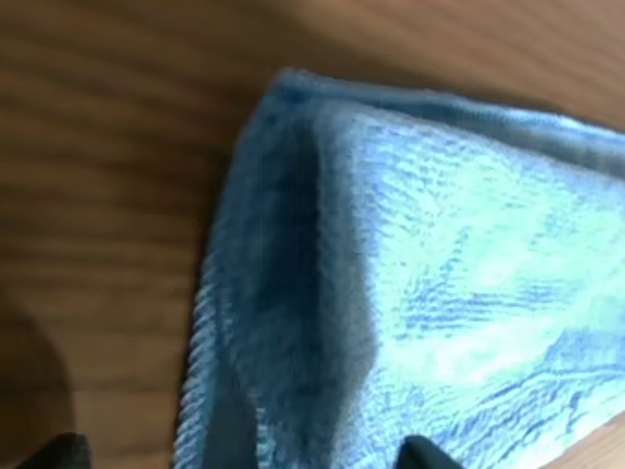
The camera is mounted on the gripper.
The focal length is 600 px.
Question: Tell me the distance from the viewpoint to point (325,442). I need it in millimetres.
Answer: I'd estimate 116 millimetres.

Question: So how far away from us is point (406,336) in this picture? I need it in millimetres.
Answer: Close to 138 millimetres.

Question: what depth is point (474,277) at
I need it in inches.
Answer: I'd say 6.0 inches.

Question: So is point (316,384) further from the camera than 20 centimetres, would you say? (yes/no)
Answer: No.

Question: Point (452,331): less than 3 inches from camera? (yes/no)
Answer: No.

